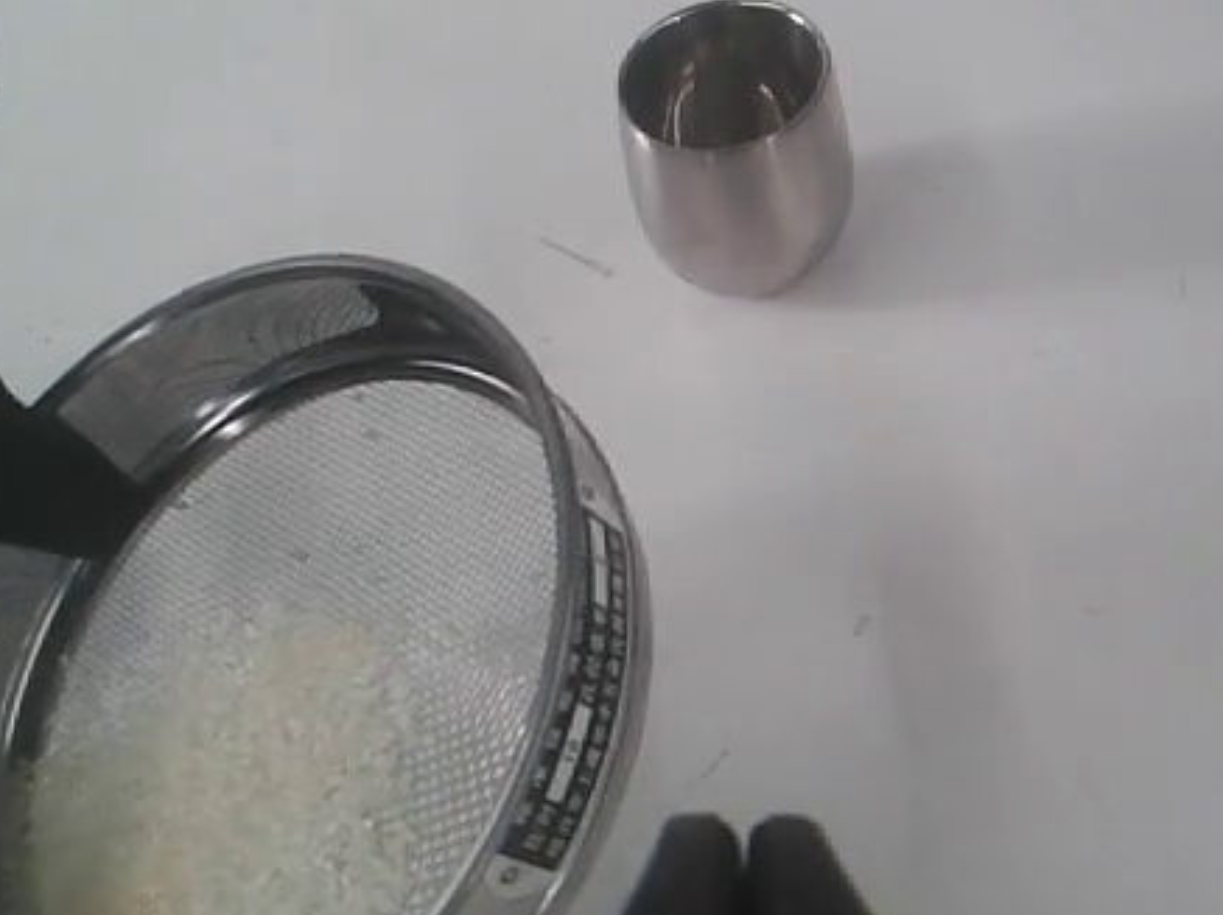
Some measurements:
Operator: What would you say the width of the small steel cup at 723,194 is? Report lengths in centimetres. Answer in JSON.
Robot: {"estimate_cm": 7.1}
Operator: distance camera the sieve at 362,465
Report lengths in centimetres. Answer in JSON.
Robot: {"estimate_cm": 32.1}
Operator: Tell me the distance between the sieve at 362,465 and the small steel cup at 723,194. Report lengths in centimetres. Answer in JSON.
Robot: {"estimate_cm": 16.5}
